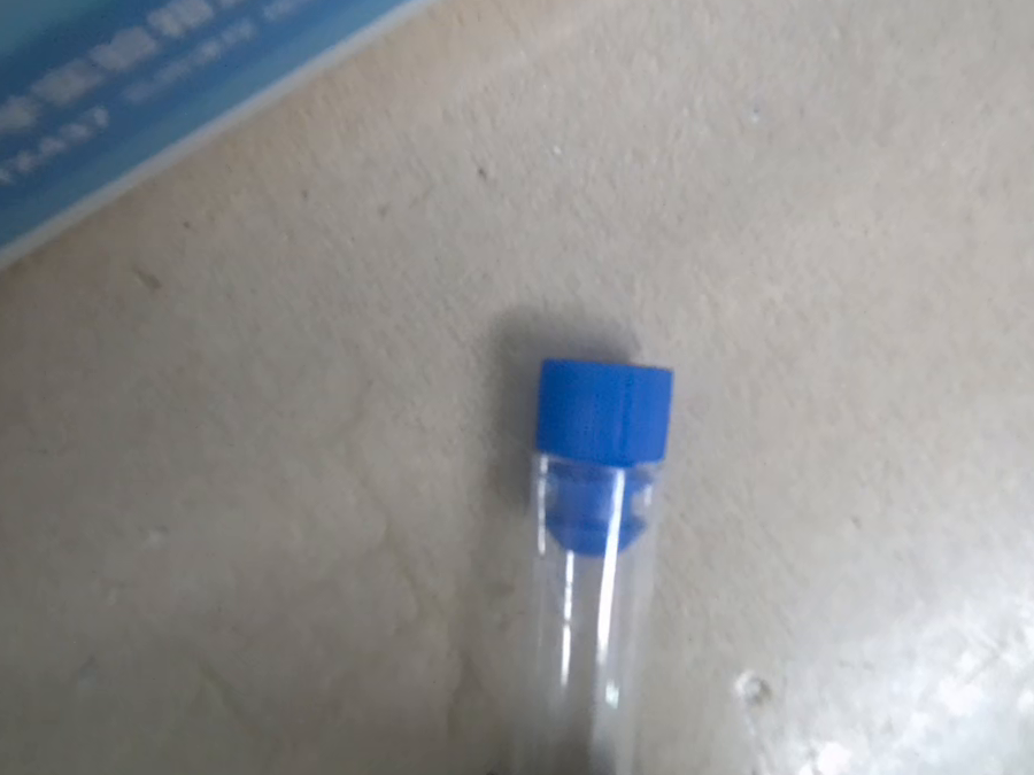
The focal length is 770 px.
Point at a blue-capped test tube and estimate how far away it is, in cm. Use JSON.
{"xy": [600, 404], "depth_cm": 8.5}
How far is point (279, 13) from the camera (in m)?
0.069
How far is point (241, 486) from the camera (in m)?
0.096
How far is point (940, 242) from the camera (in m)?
0.098
